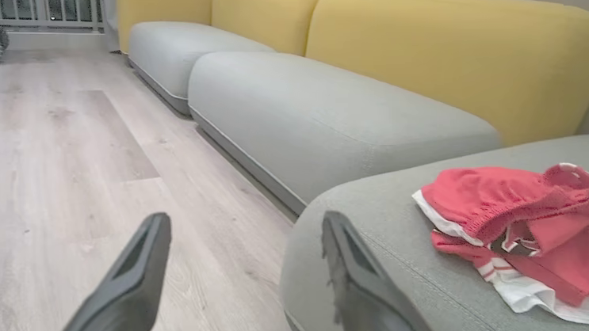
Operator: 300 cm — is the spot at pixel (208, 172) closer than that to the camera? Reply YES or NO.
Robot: YES.
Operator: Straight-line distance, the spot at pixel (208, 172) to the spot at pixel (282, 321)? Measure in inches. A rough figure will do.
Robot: Close to 29 in.
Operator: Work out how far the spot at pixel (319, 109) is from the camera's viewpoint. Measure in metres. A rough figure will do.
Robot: Its depth is about 1.06 m.
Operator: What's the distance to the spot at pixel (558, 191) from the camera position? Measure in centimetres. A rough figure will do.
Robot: The spot at pixel (558, 191) sits about 43 cm away.
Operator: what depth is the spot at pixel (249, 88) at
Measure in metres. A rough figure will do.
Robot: Depth: 1.31 m.
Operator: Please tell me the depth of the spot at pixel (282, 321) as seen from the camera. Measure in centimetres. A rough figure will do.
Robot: Approximately 80 cm.
